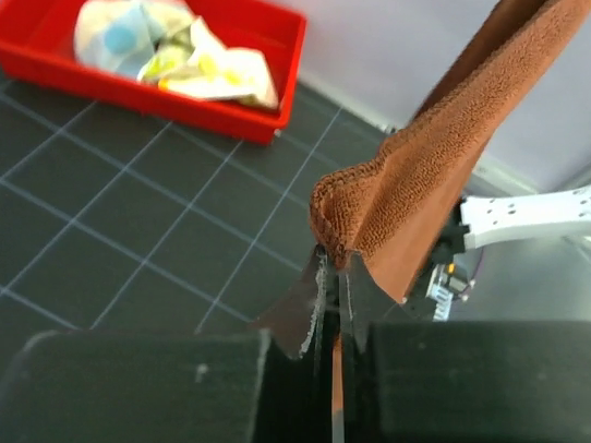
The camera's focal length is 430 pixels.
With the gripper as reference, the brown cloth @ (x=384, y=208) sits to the right.
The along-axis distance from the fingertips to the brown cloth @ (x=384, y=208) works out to 0.018 meters.
